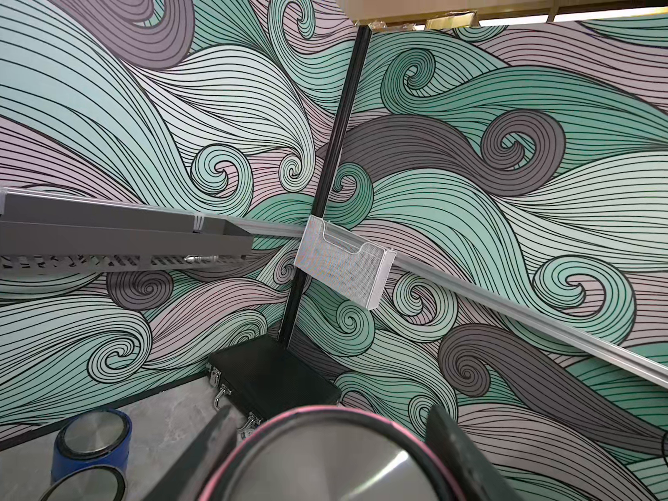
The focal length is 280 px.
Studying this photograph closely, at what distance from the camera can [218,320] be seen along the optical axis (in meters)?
0.76

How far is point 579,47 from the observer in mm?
526

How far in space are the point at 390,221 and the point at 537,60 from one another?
1.389 feet

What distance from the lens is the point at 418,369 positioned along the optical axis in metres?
0.72

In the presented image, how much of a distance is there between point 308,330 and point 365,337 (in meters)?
0.22

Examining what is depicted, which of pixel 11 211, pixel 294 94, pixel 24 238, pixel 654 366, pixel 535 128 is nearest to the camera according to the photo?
pixel 24 238

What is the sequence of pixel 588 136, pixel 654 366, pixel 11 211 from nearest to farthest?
1. pixel 11 211
2. pixel 654 366
3. pixel 588 136

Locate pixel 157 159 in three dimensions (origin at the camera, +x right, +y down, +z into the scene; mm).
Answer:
(-328, -158, 519)

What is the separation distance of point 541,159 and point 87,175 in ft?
2.70

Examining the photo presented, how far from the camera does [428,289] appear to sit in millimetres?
708

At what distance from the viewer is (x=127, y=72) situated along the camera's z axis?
446 mm

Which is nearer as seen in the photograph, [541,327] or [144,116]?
[144,116]

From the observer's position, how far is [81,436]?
0.28 m

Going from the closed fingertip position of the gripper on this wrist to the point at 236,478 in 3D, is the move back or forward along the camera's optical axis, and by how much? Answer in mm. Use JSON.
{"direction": "back", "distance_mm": 23}

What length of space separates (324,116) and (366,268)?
418 mm

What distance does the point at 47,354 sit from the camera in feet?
1.61

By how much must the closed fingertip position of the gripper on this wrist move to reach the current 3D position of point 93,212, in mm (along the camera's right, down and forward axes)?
(-385, -109, 353)

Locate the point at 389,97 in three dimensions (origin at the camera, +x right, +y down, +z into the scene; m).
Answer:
(0.147, -0.380, 0.753)

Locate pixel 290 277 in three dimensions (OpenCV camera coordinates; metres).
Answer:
(-0.146, 0.084, 0.932)

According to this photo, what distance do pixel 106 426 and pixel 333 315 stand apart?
0.63 metres

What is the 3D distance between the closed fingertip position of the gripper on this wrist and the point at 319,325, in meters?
0.84

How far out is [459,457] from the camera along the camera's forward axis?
69 mm

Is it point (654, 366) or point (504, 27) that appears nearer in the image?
point (654, 366)

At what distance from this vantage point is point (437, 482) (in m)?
0.07

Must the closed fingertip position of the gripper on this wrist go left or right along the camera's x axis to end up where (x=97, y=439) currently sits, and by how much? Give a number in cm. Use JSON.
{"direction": "left", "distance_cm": 24.4}

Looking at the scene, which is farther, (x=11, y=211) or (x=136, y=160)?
(x=136, y=160)

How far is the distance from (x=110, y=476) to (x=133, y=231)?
27.1 centimetres
